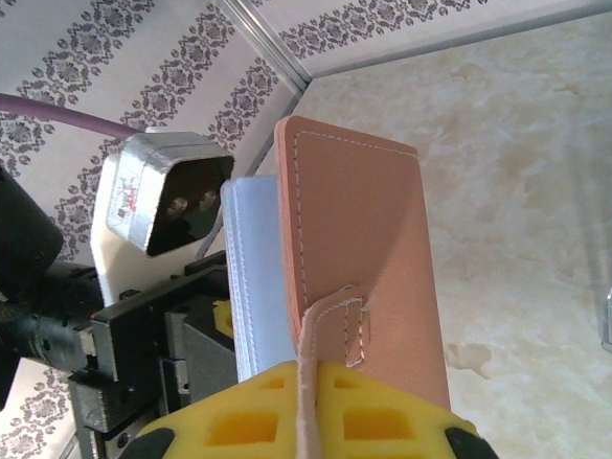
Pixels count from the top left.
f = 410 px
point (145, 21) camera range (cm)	70
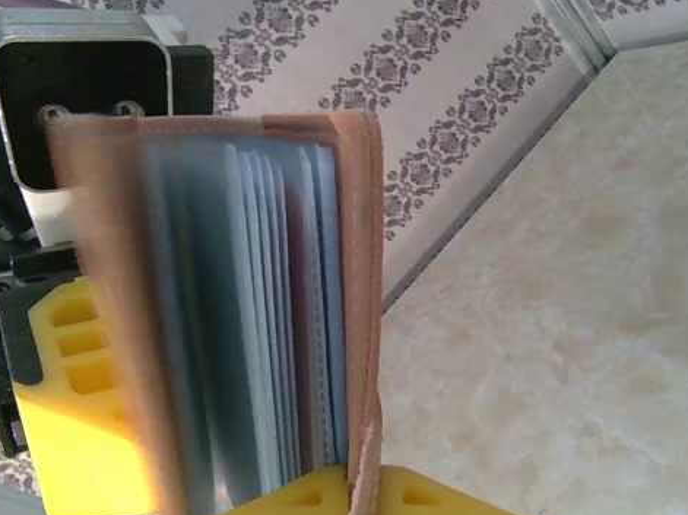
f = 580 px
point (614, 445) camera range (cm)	39
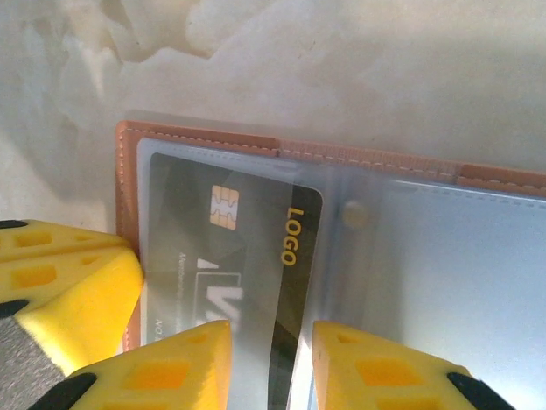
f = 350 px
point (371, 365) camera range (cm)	7
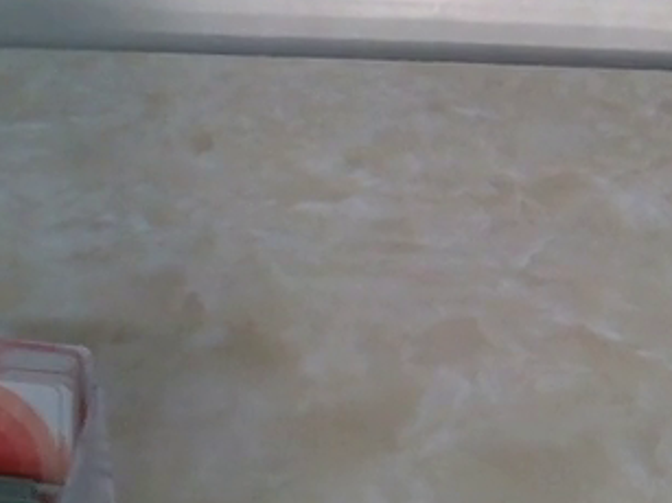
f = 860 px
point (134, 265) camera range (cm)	40
